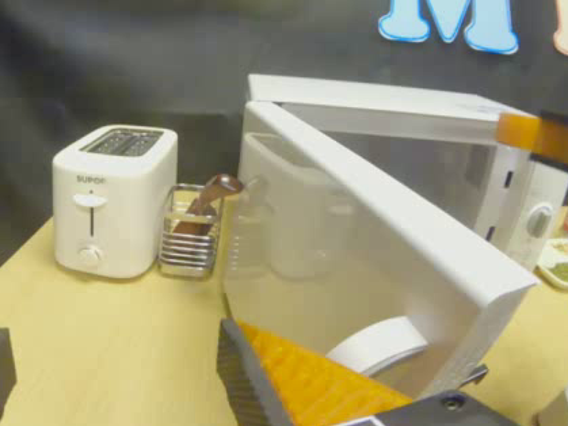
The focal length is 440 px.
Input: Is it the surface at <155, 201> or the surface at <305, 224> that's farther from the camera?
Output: surface at <155, 201>
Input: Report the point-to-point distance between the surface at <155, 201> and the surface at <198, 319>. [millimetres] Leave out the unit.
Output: 178
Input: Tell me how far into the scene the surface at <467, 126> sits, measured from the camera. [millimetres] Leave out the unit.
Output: 465
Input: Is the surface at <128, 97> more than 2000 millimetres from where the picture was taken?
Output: no
